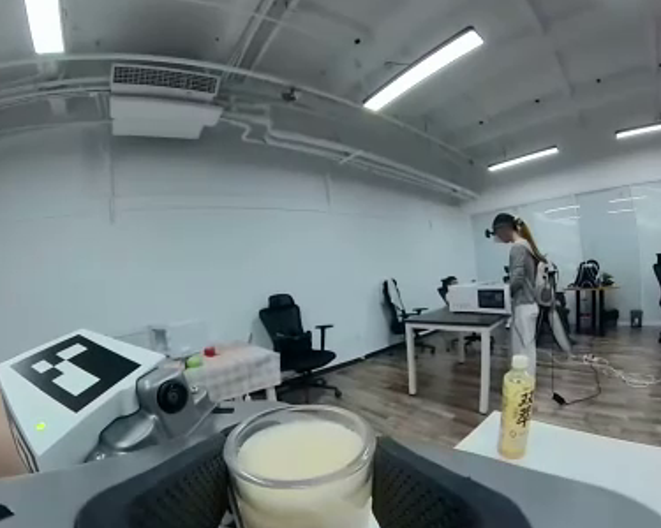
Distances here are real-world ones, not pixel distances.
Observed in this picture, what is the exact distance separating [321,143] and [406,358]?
118.45 inches

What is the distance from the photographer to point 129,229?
2.179 meters

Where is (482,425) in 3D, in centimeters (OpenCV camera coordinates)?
(39.1, 38.4, 55.0)

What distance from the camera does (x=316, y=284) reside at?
11.056 feet

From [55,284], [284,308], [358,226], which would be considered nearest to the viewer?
[55,284]

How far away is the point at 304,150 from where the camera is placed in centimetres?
304.1

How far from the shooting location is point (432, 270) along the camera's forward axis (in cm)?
495.5

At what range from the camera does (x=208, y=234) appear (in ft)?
8.702

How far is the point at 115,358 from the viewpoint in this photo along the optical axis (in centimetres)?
12.7

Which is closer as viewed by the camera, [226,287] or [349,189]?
[226,287]

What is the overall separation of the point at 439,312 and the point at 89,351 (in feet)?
9.222

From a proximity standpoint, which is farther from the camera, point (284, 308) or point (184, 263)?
point (284, 308)

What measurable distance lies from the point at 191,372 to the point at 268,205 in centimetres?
224.6

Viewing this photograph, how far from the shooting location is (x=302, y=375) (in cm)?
292.9

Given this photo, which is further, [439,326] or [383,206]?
[383,206]

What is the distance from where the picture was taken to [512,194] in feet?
16.468

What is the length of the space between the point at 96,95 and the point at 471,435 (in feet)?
11.163

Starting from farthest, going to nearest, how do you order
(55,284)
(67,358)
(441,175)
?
1. (441,175)
2. (55,284)
3. (67,358)

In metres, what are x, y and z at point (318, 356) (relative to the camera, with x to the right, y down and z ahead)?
(-0.116, 0.936, 2.583)

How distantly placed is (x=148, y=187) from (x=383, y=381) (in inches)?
129.86

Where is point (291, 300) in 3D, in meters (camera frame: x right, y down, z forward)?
(-0.441, 0.410, 2.992)

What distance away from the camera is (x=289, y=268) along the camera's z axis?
10.405 ft

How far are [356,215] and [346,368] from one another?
7.191 feet
